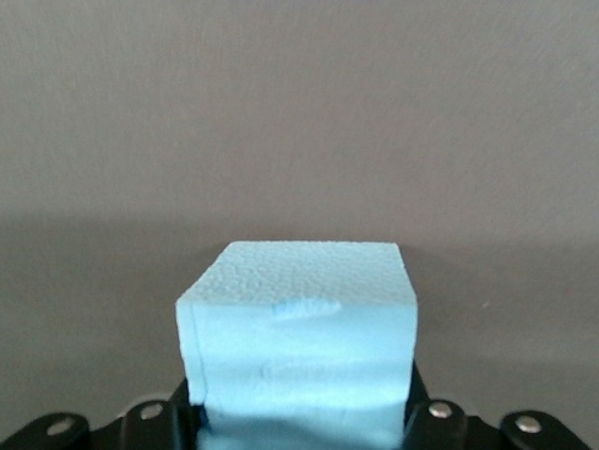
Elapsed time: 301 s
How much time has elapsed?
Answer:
301 s
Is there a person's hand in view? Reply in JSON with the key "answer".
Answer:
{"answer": "no"}
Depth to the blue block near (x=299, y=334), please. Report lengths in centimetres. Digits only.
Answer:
12.0
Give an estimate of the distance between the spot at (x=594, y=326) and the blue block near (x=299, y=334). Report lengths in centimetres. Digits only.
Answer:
12.9
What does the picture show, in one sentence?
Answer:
A light blue block with a textured top sits between black gripper parts in front of a plain grey surface.
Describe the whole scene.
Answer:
A light blue, foam-like block sits at the bottom centre of the view, between black gripper parts with silver screws. Behind it is a plain grey surface with a soft, darker shadowed band across it.
